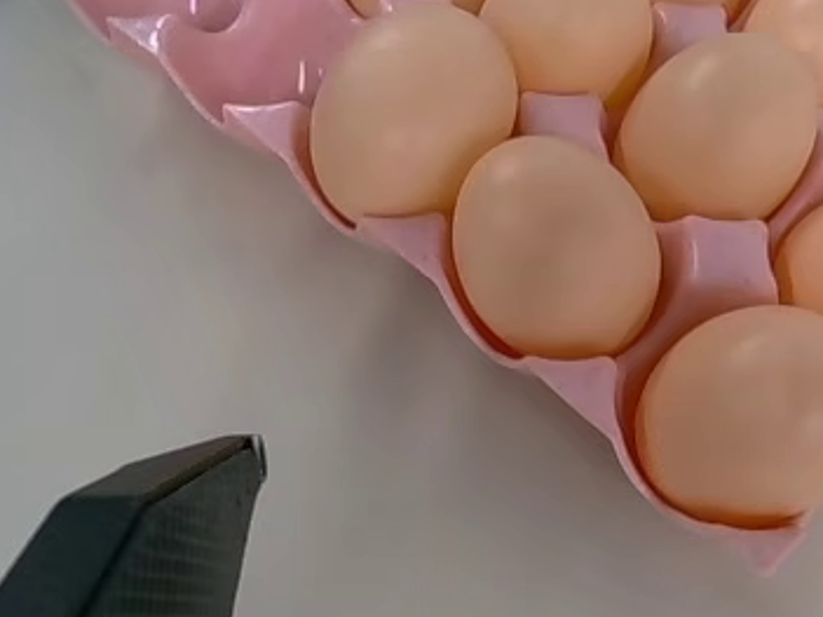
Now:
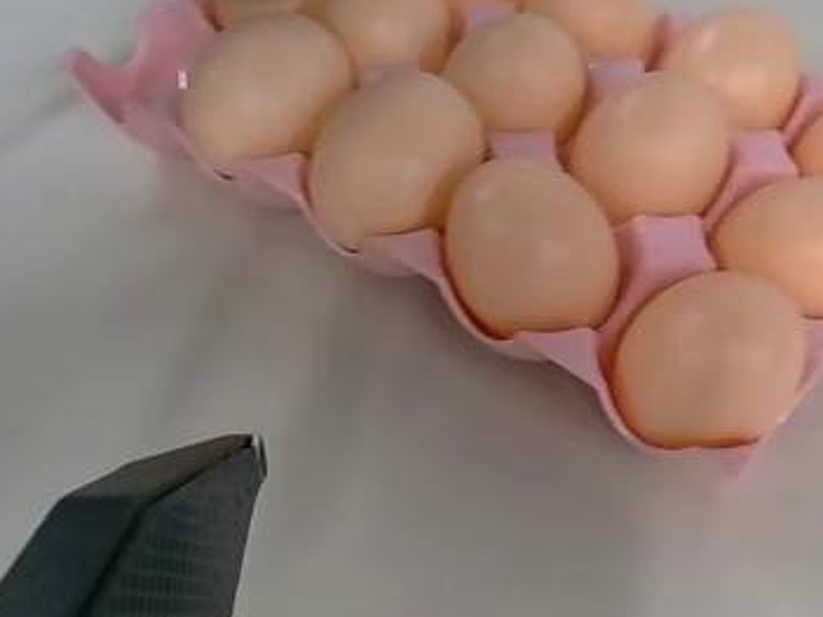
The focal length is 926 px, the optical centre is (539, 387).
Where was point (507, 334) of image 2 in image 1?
[518, 354]
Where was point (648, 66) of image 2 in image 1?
[730, 19]
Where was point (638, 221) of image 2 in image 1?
[689, 223]
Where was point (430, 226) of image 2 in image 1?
[437, 210]
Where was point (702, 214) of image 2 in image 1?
[769, 219]
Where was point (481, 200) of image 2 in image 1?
[496, 185]
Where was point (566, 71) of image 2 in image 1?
[626, 20]
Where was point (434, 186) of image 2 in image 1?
[449, 159]
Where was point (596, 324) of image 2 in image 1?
[621, 354]
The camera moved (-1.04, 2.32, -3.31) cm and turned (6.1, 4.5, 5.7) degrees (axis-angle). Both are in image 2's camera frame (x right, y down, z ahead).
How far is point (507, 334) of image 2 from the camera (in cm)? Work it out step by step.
In image 1: (518, 354)
Lens distortion: small
Corrected for the turn = (518, 354) rotated by (-6.1, -4.5, -5.7) degrees = (447, 459)
Parallax in y = 459 - 334 = 125 px
Pixels from centre = 459 - 387 = 72 px
Depth = (focal length * move down - pixels from centre * move ahead) / parallax = (926 * 2.32 - 72 * (-3.31)) / 125 = (2148.32 - (-238.32)) / 125 = 2386.64 / 125 = 19.1 cm
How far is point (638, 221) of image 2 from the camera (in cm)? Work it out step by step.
In image 1: (689, 223)
Lens distortion: small
Corrected for the turn = (689, 223) rotated by (-6.1, -4.5, -5.7) degrees = (602, 314)
Parallax in y = 314 - 221 = 93 px
Pixels from centre = 314 - 387 = -73 px
Depth = (focal length * move down - pixels from centre * move ahead) / parallax = (926 * 2.32 - (-73) * (-3.31)) / 93 = (2148.32 - 241.63) / 93 = 1906.69 / 93 = 20.5 cm
